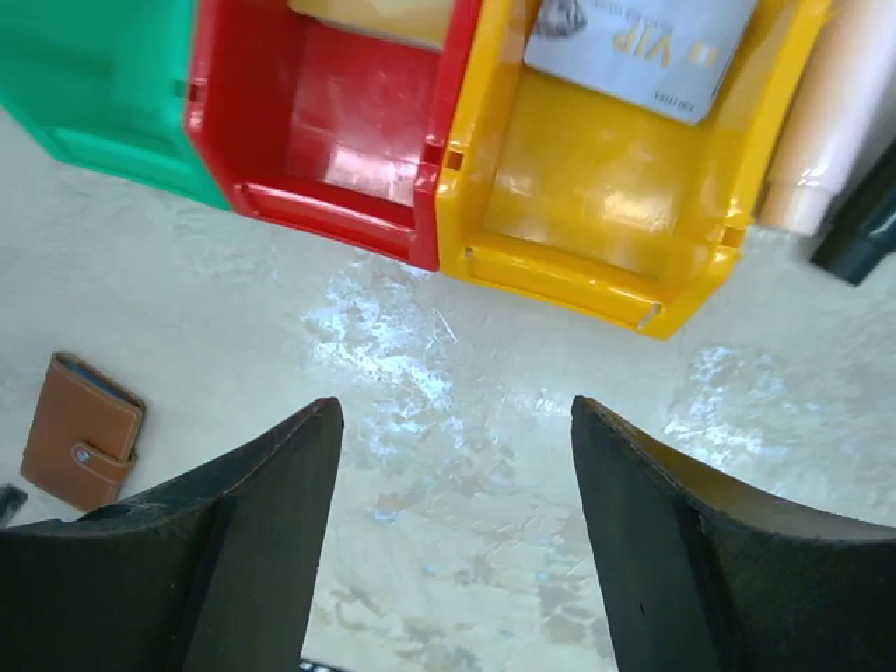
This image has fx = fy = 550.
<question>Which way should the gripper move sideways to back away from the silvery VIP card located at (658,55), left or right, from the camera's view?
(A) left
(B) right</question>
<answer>(A)</answer>
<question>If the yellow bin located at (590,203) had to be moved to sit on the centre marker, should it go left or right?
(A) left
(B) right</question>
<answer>(A)</answer>
